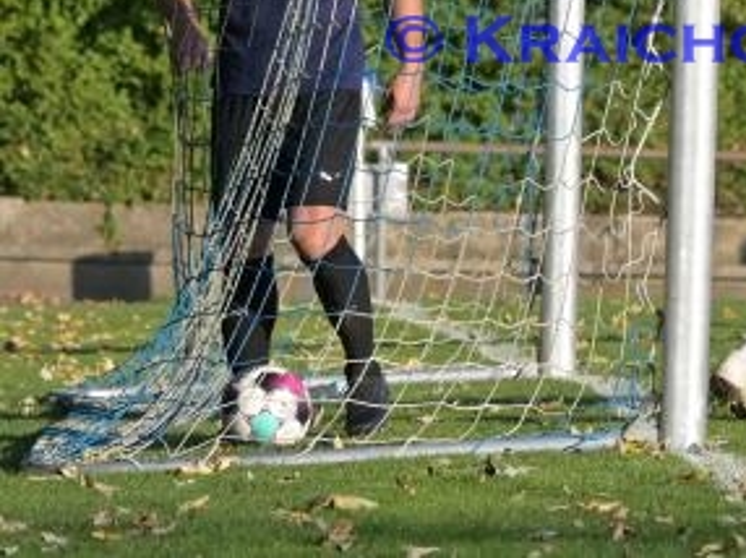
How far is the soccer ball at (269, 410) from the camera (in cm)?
1659.4
